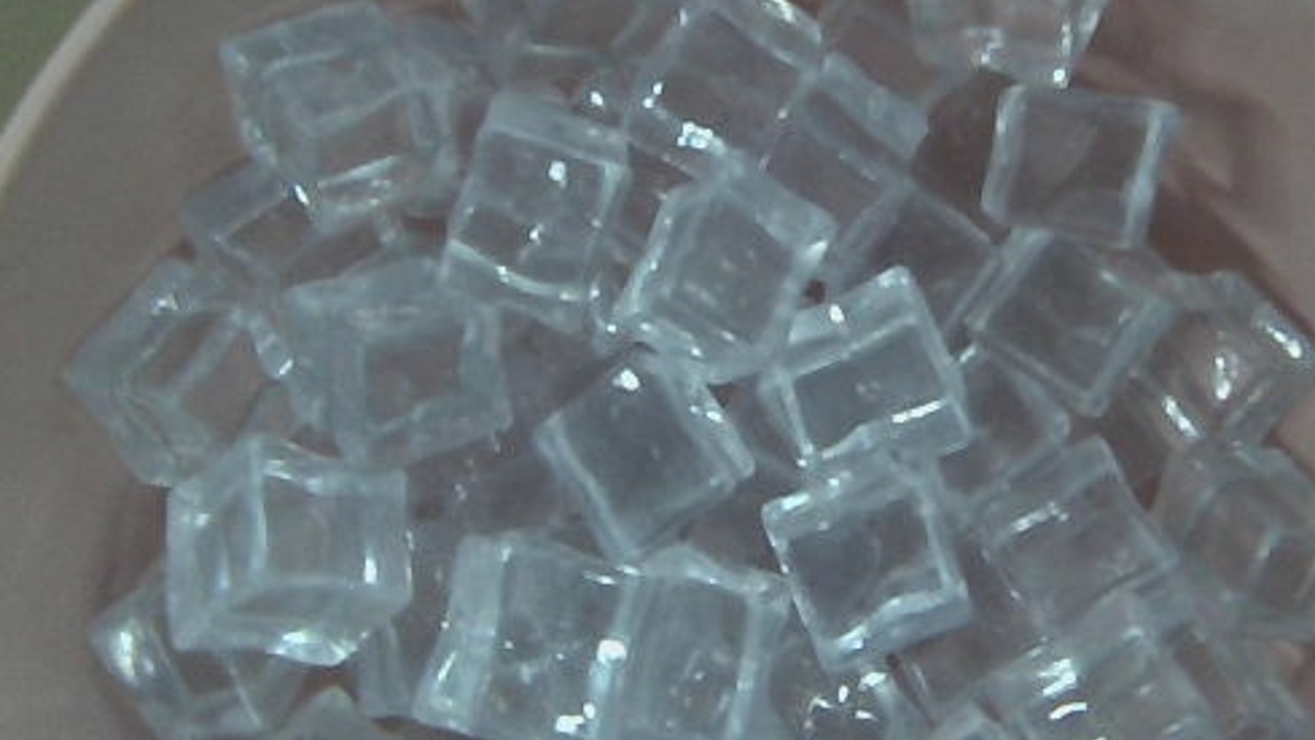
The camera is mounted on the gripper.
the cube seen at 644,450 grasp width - 2.3 cm
